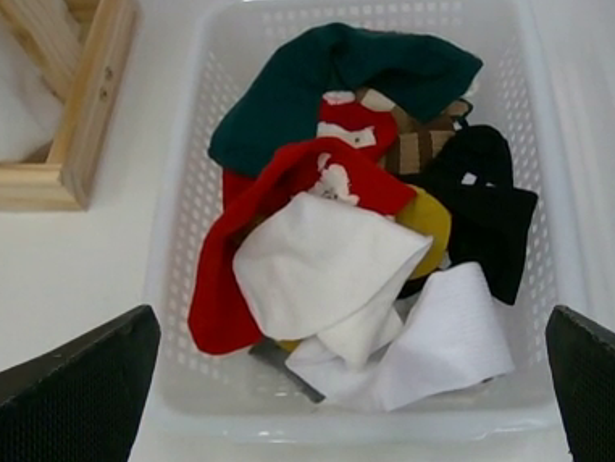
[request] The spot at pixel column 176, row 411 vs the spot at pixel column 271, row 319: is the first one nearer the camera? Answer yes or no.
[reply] yes
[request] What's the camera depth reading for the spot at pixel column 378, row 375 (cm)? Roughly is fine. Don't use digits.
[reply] thirty-seven centimetres
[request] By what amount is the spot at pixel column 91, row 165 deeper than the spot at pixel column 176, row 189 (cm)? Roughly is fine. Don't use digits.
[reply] thirteen centimetres
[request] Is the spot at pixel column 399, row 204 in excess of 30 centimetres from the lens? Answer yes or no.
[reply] yes
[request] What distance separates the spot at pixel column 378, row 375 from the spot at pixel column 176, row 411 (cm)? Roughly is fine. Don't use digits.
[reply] twelve centimetres
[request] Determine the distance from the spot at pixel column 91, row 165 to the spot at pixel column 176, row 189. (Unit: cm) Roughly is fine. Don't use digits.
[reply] seventeen centimetres
